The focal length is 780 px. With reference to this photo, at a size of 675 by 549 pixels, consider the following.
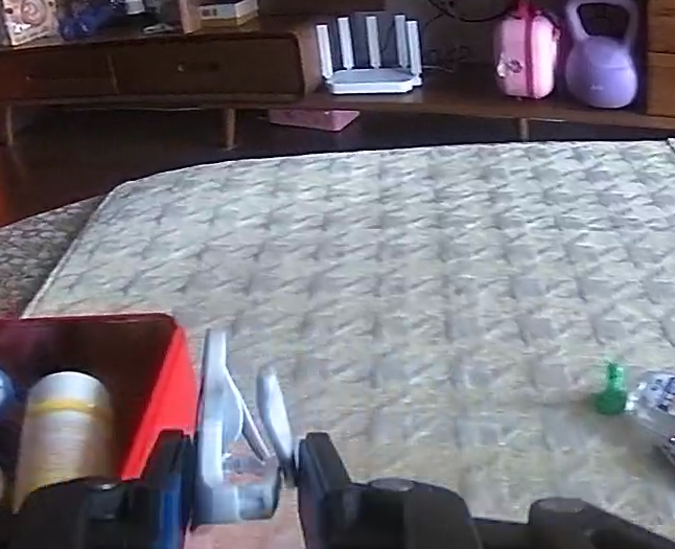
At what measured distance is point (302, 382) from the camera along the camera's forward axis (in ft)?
1.377

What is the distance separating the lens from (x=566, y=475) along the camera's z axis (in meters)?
0.339

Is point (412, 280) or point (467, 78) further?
point (467, 78)

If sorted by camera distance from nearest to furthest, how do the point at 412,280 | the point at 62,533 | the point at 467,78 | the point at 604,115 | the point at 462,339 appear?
the point at 62,533 → the point at 462,339 → the point at 412,280 → the point at 604,115 → the point at 467,78

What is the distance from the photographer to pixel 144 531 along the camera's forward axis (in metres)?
0.093

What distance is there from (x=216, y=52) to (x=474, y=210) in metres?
1.508

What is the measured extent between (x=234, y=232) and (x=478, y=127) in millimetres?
1530

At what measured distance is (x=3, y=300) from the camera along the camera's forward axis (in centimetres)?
54.0

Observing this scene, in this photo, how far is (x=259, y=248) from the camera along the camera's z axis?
0.561 meters

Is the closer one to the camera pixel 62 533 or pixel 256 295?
pixel 62 533

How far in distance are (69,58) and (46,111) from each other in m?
0.432

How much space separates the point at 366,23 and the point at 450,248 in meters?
1.526

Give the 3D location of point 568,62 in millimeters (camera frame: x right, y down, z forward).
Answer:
(535, -477, 1679)

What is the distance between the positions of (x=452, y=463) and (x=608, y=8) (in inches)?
60.53

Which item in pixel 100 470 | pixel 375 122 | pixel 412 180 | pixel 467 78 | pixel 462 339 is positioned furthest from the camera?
pixel 375 122

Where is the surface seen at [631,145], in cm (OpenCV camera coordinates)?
(26.7, -11.4, 66.2)

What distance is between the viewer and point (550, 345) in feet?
1.399

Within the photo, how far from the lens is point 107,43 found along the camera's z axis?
2.027 meters

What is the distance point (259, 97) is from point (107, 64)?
0.478 metres

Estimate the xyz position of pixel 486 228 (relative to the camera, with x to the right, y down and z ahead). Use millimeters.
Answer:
(107, -33, 554)

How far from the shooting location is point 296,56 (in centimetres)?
187.3

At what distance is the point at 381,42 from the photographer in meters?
1.952

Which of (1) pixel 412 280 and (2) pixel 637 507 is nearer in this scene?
(2) pixel 637 507
